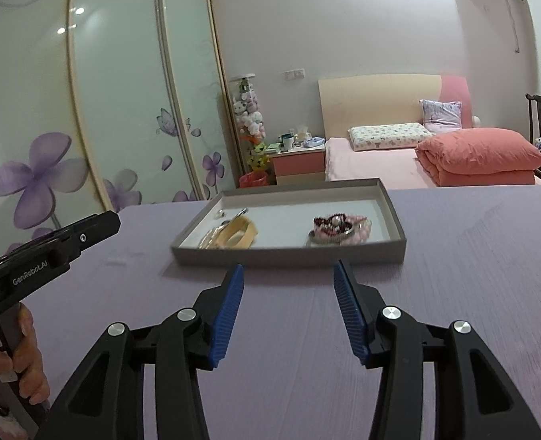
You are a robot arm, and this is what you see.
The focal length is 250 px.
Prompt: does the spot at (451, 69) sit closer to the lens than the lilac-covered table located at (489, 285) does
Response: nope

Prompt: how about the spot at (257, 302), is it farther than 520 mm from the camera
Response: nope

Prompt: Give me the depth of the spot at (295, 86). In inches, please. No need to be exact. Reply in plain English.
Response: From the lens, the spot at (295, 86) is about 79 in away.

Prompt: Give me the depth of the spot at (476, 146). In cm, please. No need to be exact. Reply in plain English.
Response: In this image, the depth of the spot at (476, 146) is roughly 84 cm.

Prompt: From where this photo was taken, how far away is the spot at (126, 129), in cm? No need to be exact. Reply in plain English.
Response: Looking through the camera, the spot at (126, 129) is about 108 cm away.

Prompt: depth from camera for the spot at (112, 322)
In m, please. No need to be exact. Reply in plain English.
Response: The spot at (112, 322) is at a depth of 0.27 m.

